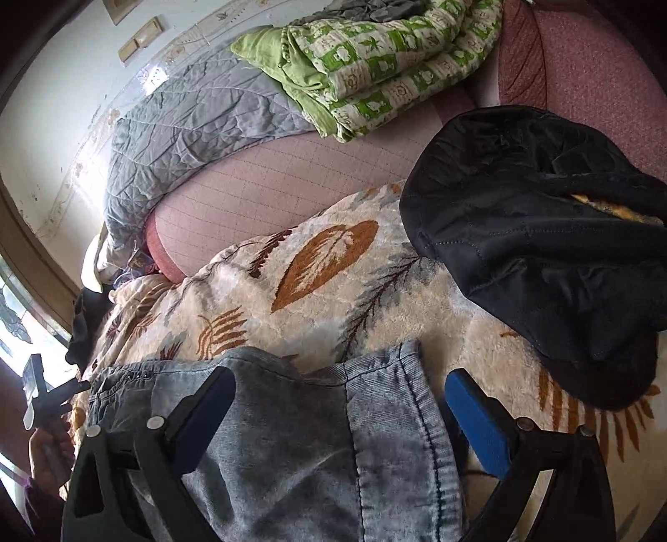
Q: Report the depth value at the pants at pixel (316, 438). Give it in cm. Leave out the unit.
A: 15.7
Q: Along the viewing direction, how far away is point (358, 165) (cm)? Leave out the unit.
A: 38.6
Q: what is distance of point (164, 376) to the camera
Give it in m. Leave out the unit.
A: 0.288
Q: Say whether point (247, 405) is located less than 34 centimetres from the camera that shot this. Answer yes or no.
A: Yes.
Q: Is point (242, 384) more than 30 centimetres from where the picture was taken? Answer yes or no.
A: No.
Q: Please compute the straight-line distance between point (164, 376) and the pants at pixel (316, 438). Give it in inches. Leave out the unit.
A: 10.5
